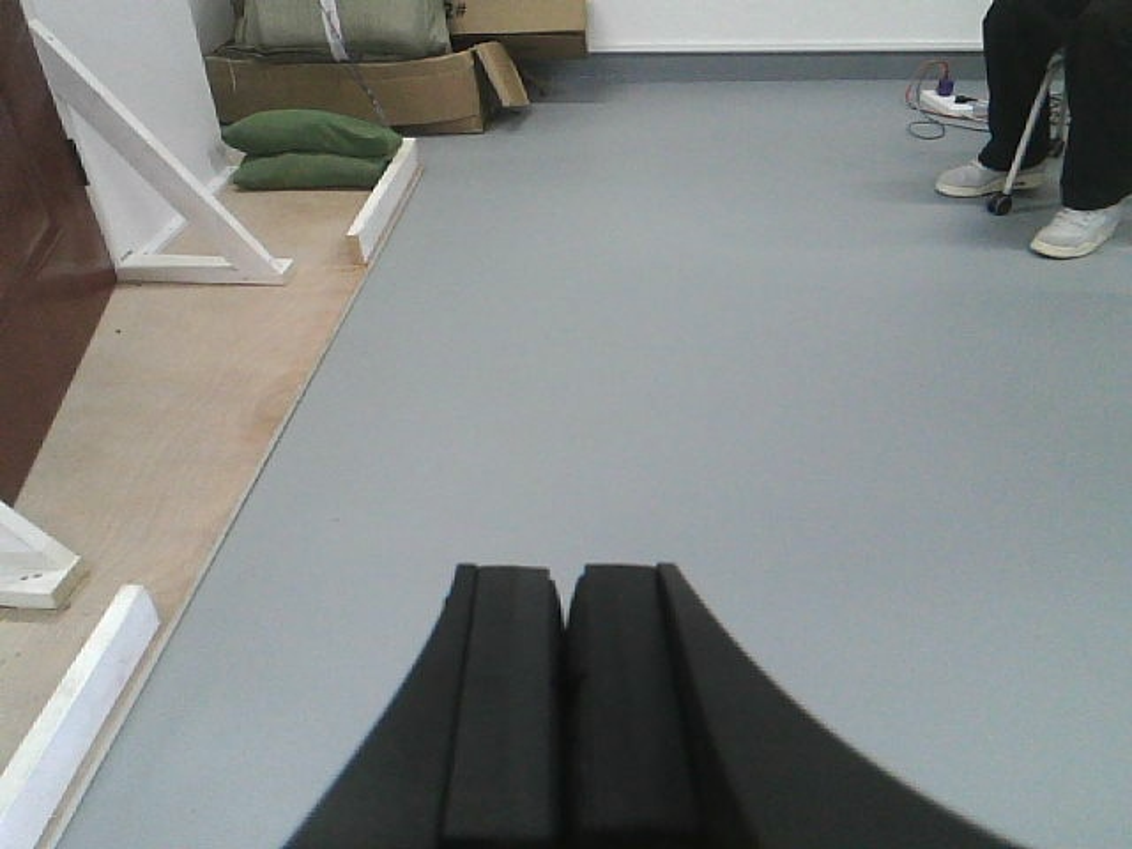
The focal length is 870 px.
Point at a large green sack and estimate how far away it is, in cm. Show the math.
Pixel: (276, 131)
Opposite edges: (221, 130), (398, 136)
Size in the image = sqrt((398 - 221)**2 + (136 - 130)**2) = 177 px
True size ~ 49.6 cm
Depth = focal length * true size / size in the image = 870 * 49.6 / 177 = 243.8 cm
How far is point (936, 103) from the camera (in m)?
3.008
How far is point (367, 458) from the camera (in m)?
1.564
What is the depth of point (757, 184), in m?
2.530
